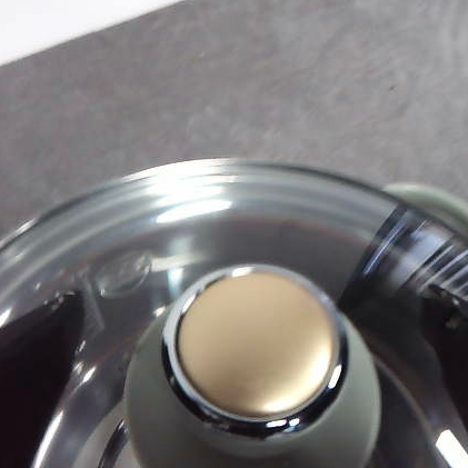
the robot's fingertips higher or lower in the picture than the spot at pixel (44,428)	higher
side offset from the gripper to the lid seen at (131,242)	2 inches to the left
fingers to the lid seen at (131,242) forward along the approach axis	4 inches
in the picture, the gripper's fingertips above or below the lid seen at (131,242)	below
